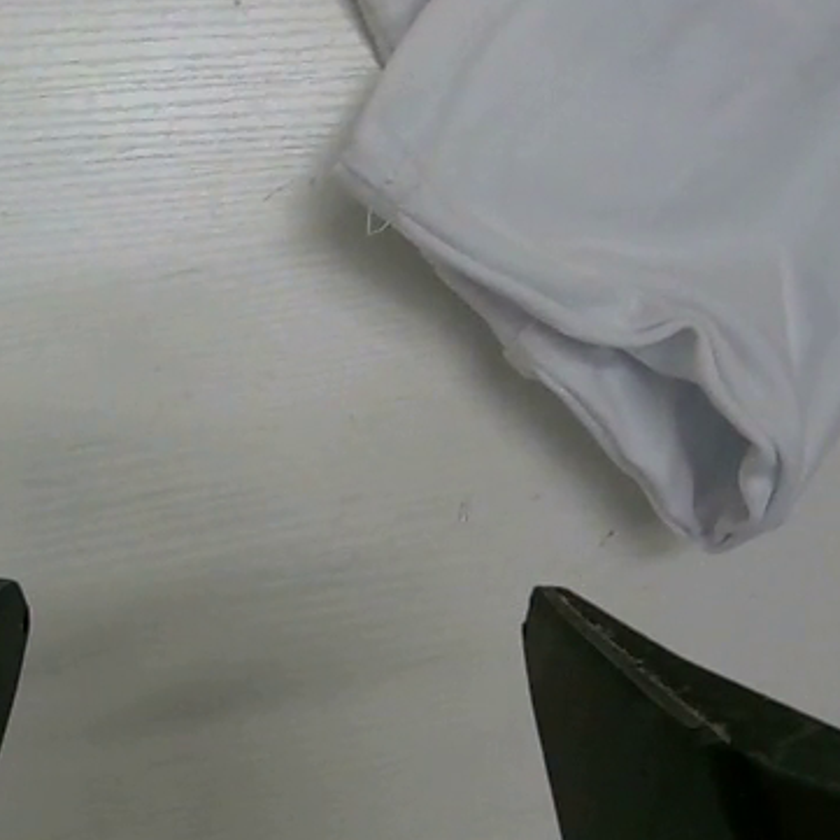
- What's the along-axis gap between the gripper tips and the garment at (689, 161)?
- That'd be 6.9 in.
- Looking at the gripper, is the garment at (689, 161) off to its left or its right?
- For the garment at (689, 161), it's right.
